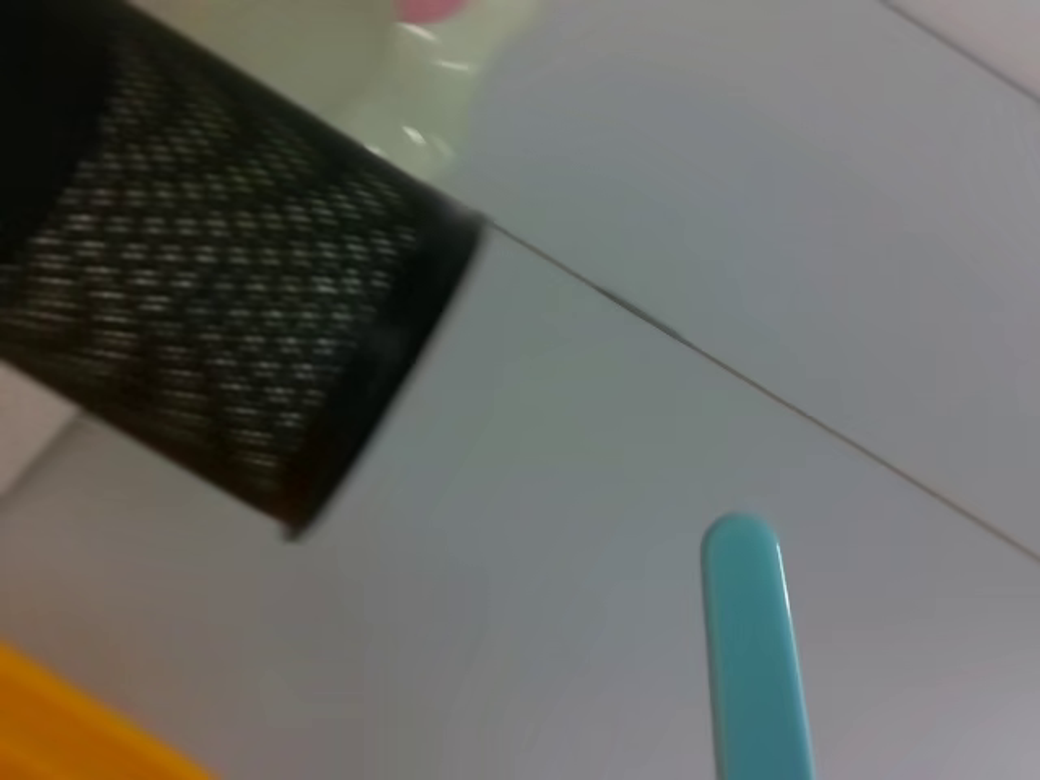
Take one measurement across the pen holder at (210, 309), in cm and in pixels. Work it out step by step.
Actual span: about 7.4 cm
Edges: (74, 402), (266, 87)
Apparent span = sqrt((266 - 74)^2 + (402 - 87)^2) = 369 px
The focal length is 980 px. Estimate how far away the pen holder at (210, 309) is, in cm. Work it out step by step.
Depth = focal length * actual span / apparent span = 980 * 7.4 / 369 = 19.7 cm
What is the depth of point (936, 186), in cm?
65.7
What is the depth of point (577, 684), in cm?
39.3
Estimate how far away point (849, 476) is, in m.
0.51
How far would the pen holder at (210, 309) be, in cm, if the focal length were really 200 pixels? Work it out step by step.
Depth = focal length * actual span / apparent span = 200 * 7.4 / 369 = 4.0 cm
